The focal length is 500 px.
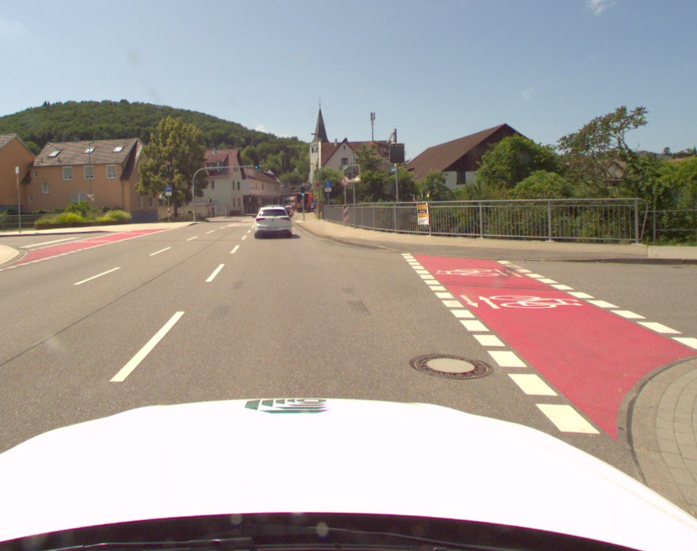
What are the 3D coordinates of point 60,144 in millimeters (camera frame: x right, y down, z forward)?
(-34504, -15101, 53851)

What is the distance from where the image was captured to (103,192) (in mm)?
50982

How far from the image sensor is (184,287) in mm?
9362

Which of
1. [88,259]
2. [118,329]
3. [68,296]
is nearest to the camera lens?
[118,329]

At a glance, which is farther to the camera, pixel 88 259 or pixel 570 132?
pixel 570 132

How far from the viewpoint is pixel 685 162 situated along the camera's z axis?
5325 cm

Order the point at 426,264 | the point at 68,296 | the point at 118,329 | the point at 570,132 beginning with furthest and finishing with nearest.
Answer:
the point at 570,132 > the point at 426,264 > the point at 68,296 > the point at 118,329

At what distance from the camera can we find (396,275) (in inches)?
430

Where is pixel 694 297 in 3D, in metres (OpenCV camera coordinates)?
(5.39, 0.27, 8.94)

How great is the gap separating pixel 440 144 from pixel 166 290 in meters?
71.1

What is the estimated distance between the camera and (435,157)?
6668cm

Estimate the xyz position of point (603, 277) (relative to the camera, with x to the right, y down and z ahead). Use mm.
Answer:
(4961, -38, 10912)

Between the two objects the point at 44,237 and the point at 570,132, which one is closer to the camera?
the point at 570,132

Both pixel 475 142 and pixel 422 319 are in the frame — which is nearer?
pixel 422 319

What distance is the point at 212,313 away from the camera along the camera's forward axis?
724 centimetres

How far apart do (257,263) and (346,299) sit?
17.6 ft

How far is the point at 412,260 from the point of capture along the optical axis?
1355cm

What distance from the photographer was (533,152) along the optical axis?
4270 centimetres

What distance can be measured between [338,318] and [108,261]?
995 centimetres

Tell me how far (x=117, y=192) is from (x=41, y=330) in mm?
50831

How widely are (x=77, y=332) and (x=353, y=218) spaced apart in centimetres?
2357

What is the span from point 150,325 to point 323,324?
230 centimetres

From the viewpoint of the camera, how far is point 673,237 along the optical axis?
16280 millimetres
